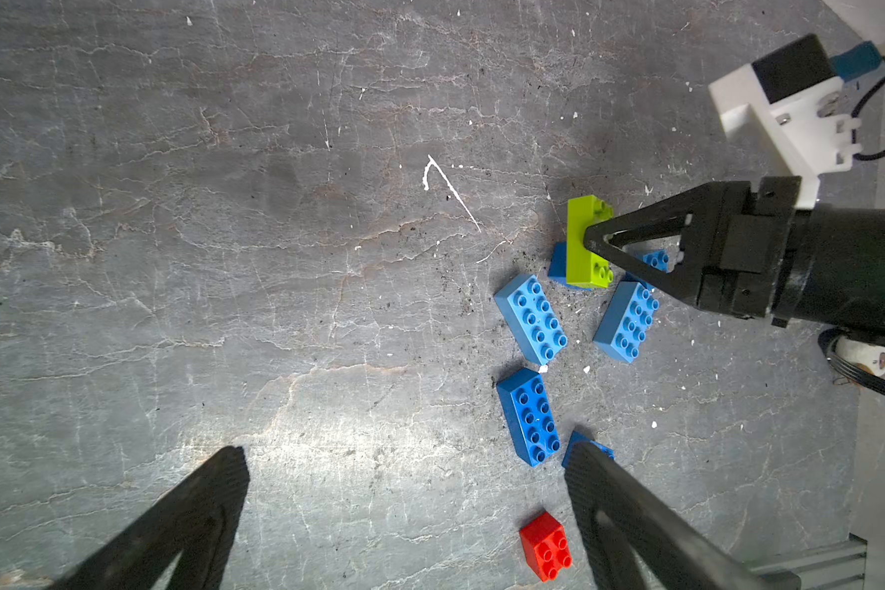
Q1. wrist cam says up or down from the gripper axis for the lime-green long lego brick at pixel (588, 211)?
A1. up

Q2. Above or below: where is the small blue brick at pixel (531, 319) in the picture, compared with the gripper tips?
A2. Above.

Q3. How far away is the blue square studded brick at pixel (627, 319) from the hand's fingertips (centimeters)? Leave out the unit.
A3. 28.8

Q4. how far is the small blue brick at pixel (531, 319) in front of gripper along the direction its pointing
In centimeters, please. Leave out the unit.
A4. 15.8

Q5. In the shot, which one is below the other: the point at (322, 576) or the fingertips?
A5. The point at (322, 576).

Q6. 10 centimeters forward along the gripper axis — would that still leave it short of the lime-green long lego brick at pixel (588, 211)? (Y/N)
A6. Y.

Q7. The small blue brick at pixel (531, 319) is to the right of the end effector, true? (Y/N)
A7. Y.

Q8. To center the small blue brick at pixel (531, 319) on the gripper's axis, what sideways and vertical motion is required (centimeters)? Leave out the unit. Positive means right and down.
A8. 9.9, 5.7

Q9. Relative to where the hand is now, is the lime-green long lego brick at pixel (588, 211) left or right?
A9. right

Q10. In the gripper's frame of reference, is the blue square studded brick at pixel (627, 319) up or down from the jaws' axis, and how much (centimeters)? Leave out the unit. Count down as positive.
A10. 7.9

